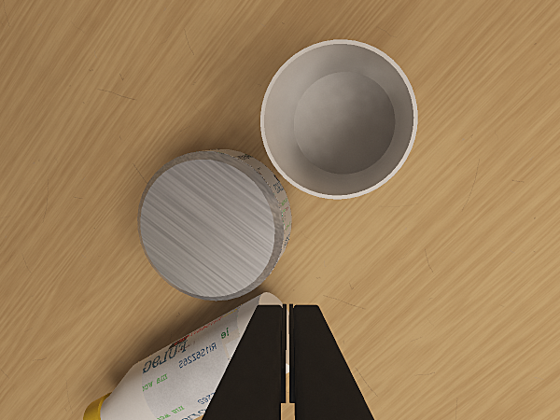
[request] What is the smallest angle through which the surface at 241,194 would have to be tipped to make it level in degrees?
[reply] 0
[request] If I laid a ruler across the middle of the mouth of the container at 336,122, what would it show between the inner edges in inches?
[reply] 2.4
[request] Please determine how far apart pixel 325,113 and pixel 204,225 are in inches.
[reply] 3.6
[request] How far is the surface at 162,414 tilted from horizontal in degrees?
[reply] 13
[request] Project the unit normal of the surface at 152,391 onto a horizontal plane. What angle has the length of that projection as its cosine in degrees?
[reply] 66
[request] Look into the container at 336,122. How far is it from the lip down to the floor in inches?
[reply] 2.6
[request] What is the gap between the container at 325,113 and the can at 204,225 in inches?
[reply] 0.7
